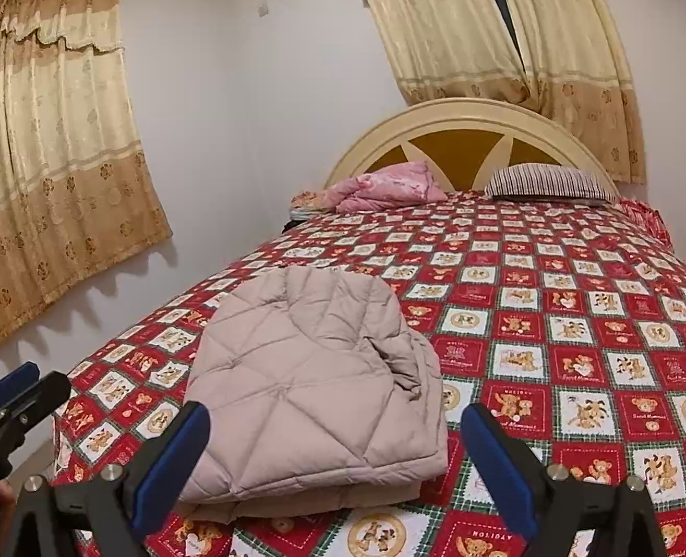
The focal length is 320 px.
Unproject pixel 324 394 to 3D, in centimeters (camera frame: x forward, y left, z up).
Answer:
(25.4, 1.5, -9.6)

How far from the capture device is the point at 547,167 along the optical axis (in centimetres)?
121.6

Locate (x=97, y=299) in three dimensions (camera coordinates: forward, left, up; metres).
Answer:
(1.300, 1.258, -0.066)

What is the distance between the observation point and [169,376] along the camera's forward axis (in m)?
0.509

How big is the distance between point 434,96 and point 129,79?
1.784 m

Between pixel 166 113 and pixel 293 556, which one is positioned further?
pixel 166 113

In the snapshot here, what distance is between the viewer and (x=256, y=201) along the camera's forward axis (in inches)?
92.24

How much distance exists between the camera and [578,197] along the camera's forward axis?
3.646 ft

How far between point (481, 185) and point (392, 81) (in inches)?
32.43

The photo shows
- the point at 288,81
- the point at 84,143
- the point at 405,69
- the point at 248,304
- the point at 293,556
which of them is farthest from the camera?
the point at 288,81

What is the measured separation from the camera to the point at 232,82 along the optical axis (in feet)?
6.620

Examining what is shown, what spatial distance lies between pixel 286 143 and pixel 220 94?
639 mm

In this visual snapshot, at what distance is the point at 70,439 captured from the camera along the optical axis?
36.0 centimetres

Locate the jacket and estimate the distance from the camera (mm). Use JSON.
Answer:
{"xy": [311, 378], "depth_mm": 274}

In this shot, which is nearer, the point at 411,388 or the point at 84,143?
the point at 411,388

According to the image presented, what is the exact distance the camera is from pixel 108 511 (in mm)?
46

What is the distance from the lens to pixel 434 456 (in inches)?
8.46

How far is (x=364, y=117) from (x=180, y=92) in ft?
3.977

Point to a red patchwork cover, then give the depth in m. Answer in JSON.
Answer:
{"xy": [603, 352], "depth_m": 0.355}
